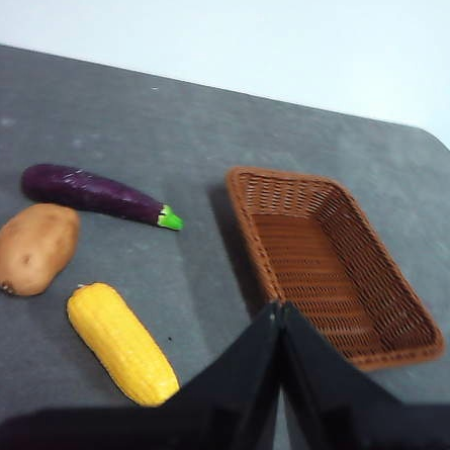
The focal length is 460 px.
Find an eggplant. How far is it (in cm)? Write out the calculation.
Position in the image: (77, 188)
Edges: (99, 212), (107, 178)
Span in pixels = sqrt((107 - 99)^2 + (212 - 178)^2) = 35 px
Actual span ≈ 3.7 cm
Depth = focal length * actual span / span in pixels = 460 * 3.7 / 35 = 48.6 cm
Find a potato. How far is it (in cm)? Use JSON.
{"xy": [34, 244], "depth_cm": 38.3}
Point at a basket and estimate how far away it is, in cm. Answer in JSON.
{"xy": [320, 258], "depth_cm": 60.6}
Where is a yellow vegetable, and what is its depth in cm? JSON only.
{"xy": [102, 319], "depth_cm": 37.3}
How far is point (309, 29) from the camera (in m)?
0.86
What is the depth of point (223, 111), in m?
0.81
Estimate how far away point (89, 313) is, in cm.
37.5
